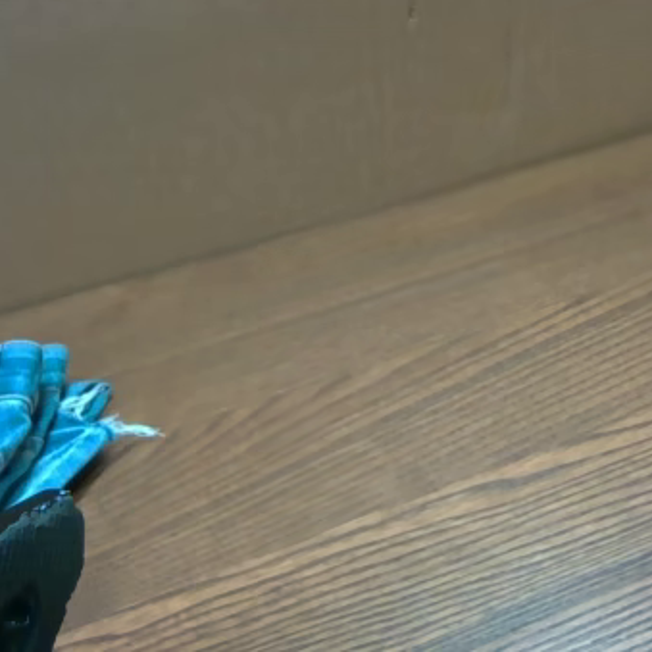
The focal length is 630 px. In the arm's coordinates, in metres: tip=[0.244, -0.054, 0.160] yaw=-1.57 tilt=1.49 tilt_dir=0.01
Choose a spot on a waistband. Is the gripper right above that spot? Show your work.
Waistband: pixel (20, 366)
Where the gripper would land: below the image
Error right in the image ≈ -0.224 m
Error up in the image ≈ 0.221 m
Image right, in the arm's axes = (cos(yaw), sin(yaw)) = (cos(-1.57), sin(-1.57)) = (0.001, -1.000)
Image up, in the arm's axes = (-sin(yaw), cos(yaw)) = (1.000, 0.001)
Move = error right * image right + error up * image up = -0.224 * (0.001, -1.000) + 0.221 * (1.000, 0.001) = (0.221, 0.224) m
Target = tip + move = (0.244, -0.054) + (0.221, 0.224) = (0.465, 0.170) m
Length of the move = sqrt(0.221^2 + 0.224^2) = 0.315 m
Lined up (within 0.02 m)? 0.315 >= 0.02, so no
